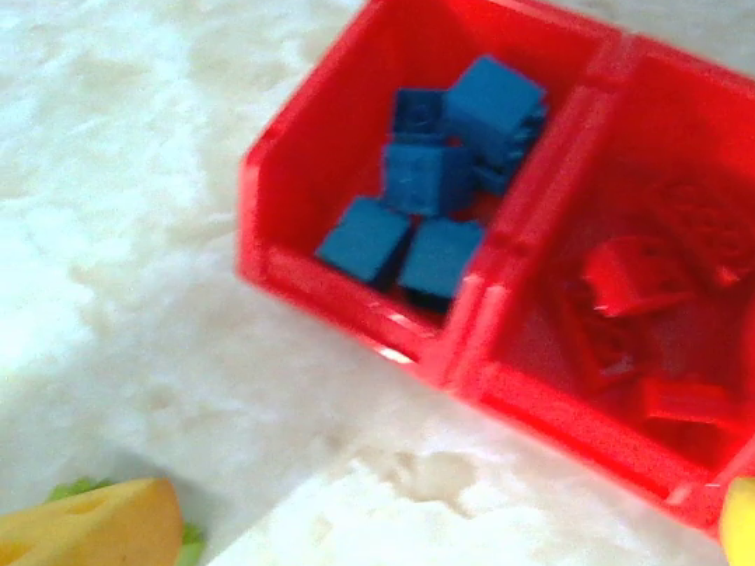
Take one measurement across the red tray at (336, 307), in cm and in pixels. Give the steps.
Actual span: about 18.2 cm
Opposite edges: (497, 413), (642, 35)
Span in the image = sqrt((642 - 497)^2 + (413 - 35)^2) = 405 px
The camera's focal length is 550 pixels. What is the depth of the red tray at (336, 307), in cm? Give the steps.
Distance from the camera = focal length * actual span / span in the image = 550 * 18.2 / 405 = 24.7 cm
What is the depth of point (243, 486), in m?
0.27
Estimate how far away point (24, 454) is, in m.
0.28
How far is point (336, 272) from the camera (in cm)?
27.2
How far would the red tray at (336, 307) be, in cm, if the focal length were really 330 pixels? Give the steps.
Distance from the camera = focal length * actual span / span in the image = 330 * 18.2 / 405 = 14.8 cm
